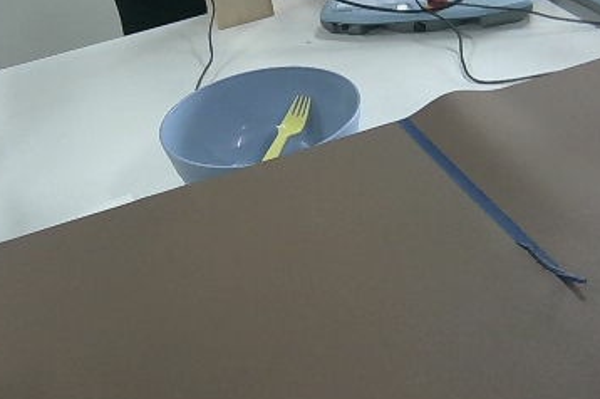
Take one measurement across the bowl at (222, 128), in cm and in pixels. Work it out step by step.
True span ≈ 19.4 cm
Opposite edges: (161, 145), (354, 86)
Span in pixels = sqrt((354 - 161)^2 + (145 - 86)^2) = 202 px
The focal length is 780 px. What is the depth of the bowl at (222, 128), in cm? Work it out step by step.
Distance from the camera = focal length * true span / span in pixels = 780 * 19.4 / 202 = 74.9 cm
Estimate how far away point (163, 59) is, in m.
1.151
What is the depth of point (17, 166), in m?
0.945
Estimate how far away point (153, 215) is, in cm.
61.2
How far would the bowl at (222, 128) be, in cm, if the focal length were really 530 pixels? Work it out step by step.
Distance from the camera = focal length * true span / span in pixels = 530 * 19.4 / 202 = 50.9 cm
